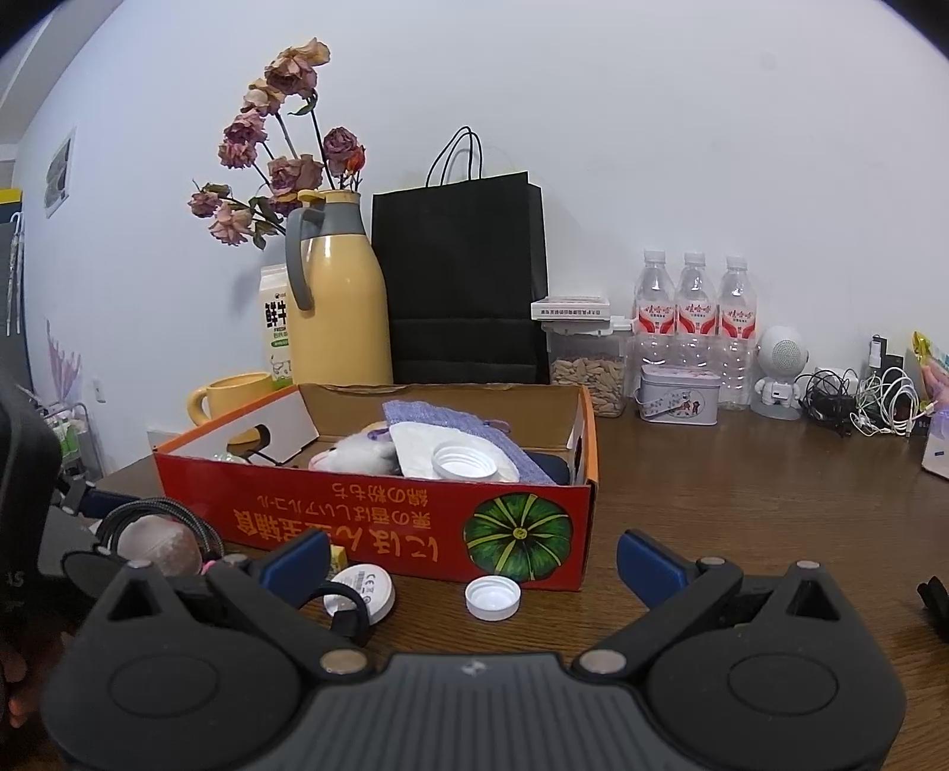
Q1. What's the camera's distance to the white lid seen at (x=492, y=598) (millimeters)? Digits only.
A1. 225

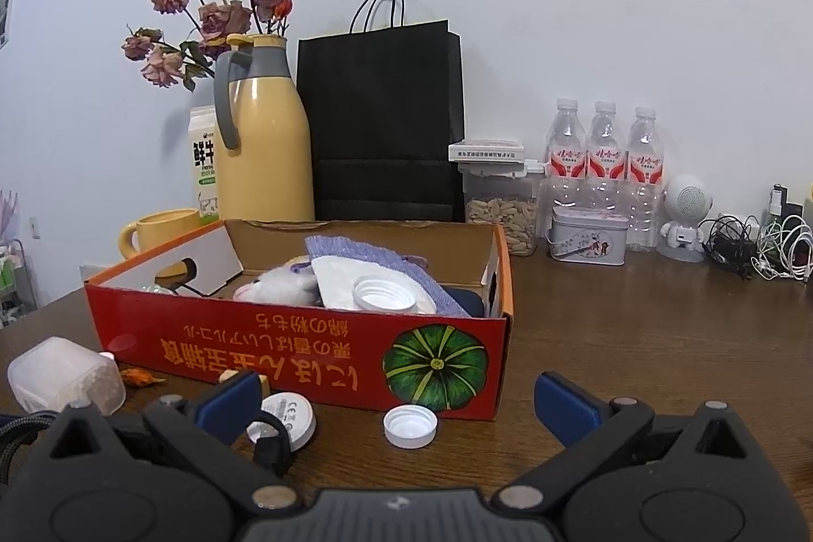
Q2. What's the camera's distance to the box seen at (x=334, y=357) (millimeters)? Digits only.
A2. 239

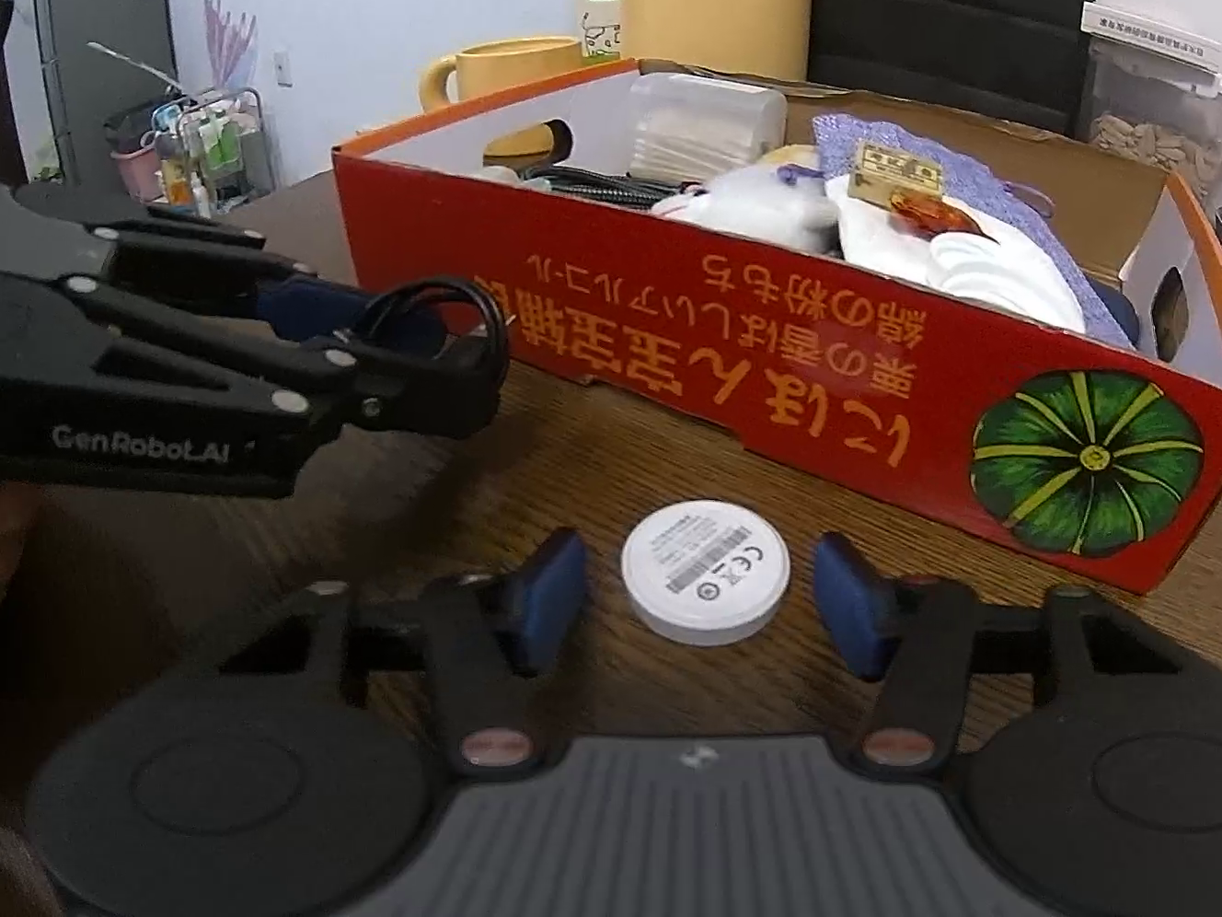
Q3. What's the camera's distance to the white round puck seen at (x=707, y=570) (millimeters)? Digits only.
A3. 157

